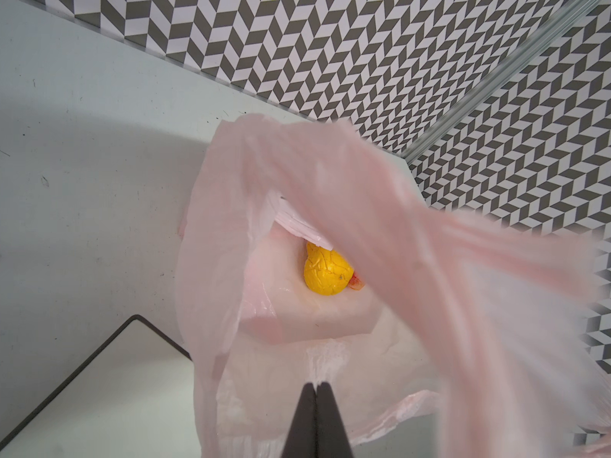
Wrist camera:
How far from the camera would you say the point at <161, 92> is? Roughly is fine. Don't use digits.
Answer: Thirty-four centimetres
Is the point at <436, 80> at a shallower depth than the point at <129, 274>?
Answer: Nope
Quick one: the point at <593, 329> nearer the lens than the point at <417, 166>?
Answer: Yep
